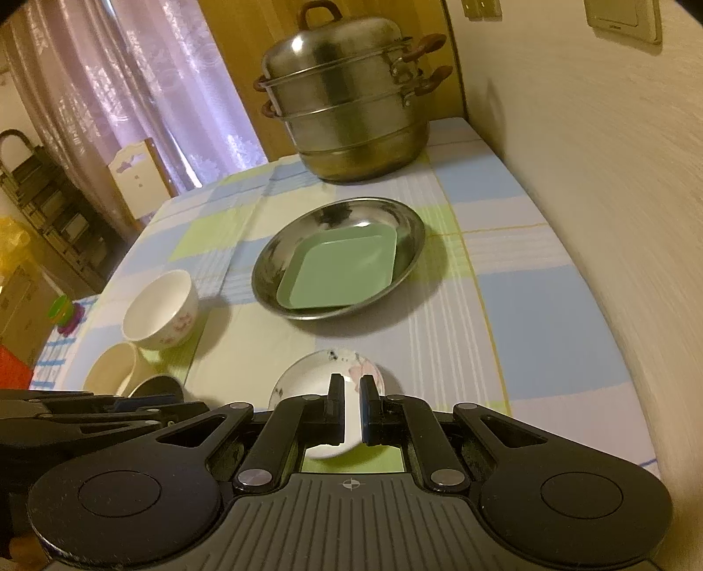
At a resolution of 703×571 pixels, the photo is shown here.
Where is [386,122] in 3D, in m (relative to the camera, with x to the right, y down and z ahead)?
(0.062, -0.291, 0.465)

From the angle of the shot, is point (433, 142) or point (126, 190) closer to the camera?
point (433, 142)

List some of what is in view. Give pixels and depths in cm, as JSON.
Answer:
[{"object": "white bowl", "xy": [161, 309], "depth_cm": 42.5}, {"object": "cream bowl", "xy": [112, 371], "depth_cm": 37.9}, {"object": "tall steel steamer pot", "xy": [346, 110], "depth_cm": 44.7}, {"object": "small white floral saucer", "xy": [307, 382], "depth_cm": 30.1}, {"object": "chair", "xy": [138, 180], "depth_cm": 138.7}]

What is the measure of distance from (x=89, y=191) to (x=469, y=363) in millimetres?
2620

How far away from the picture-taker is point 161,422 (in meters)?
0.152

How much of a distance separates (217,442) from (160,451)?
0.014 metres

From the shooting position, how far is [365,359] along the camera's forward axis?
0.932 ft

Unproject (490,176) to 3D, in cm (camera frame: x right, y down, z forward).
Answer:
(22.5, -20.4, 45.9)

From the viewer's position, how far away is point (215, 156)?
1.625 meters

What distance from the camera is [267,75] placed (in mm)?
459

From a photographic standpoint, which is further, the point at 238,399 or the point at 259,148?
the point at 259,148

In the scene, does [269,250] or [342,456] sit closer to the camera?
[342,456]

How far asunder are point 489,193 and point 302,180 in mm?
373

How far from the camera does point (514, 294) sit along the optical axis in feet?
1.006

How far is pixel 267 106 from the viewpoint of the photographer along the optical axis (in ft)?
1.930

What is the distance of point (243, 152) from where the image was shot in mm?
1591

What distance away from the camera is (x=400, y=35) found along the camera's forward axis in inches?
15.49

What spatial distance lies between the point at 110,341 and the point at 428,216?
1.860 feet
